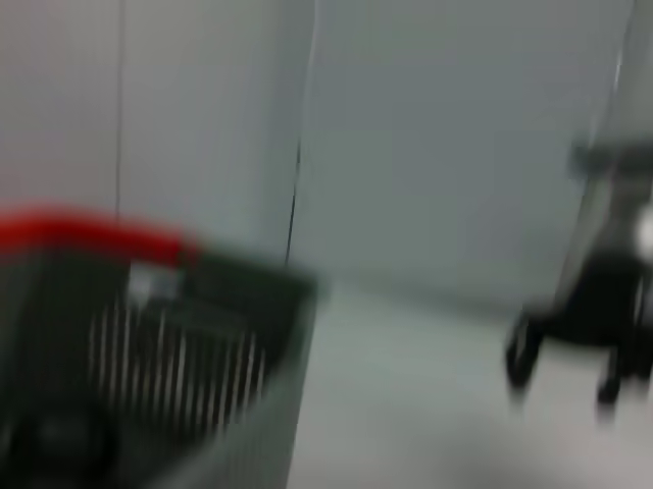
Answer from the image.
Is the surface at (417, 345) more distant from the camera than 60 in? no
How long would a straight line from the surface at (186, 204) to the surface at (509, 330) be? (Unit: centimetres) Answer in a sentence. The surface at (186, 204) and the surface at (509, 330) sit about 48.8 cm from each other.
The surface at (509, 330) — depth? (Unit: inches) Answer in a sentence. Looking through the camera, the surface at (509, 330) is about 34.5 in away.
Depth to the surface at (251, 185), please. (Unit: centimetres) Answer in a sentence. The camera sees the surface at (251, 185) at a depth of 78.9 cm.
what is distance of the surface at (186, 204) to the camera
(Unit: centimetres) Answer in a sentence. Looking through the camera, the surface at (186, 204) is about 66.8 cm away.
